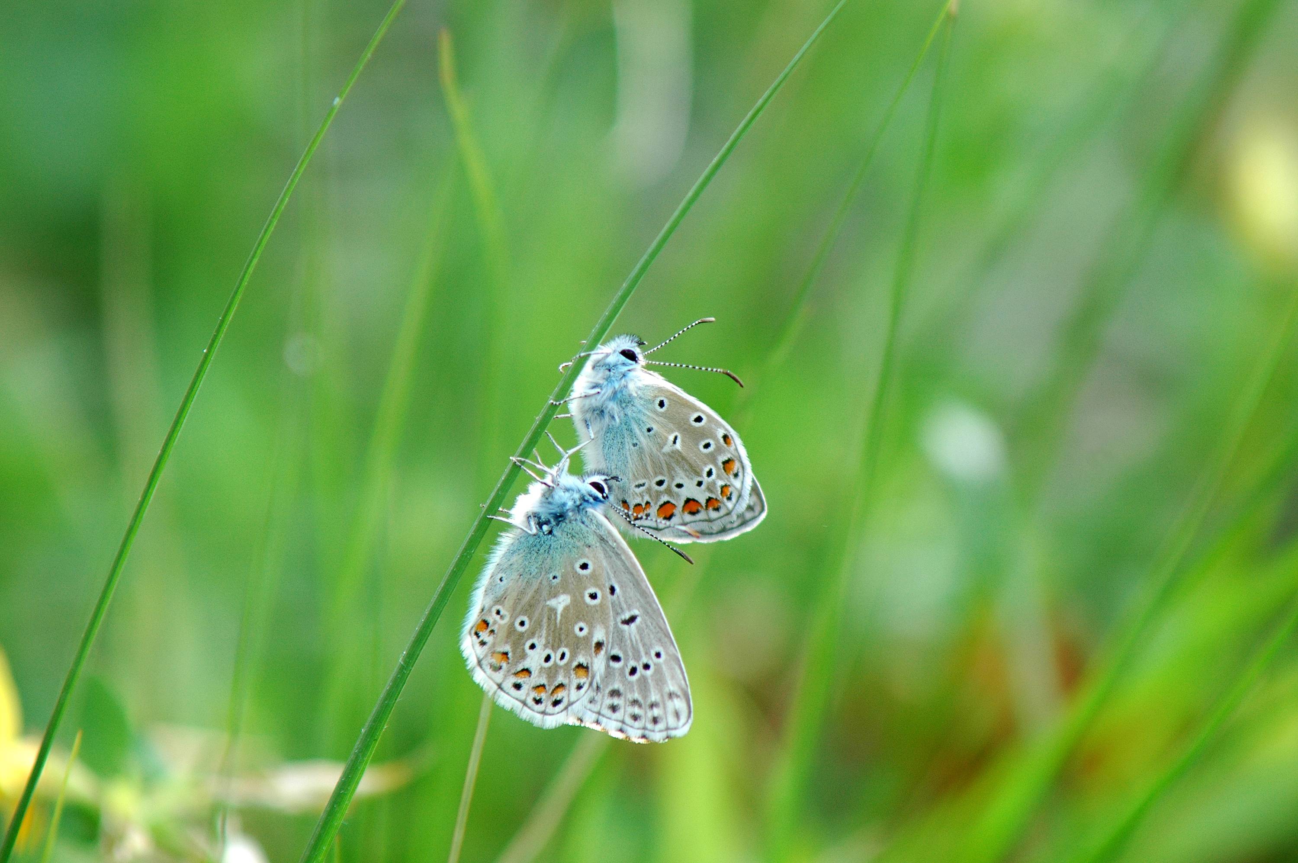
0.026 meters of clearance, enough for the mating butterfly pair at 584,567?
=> Yes
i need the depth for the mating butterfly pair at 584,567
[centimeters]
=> Somewhere near 8.9 centimeters.
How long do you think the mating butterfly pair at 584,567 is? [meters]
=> Roughly 0.030 meters at its longest.
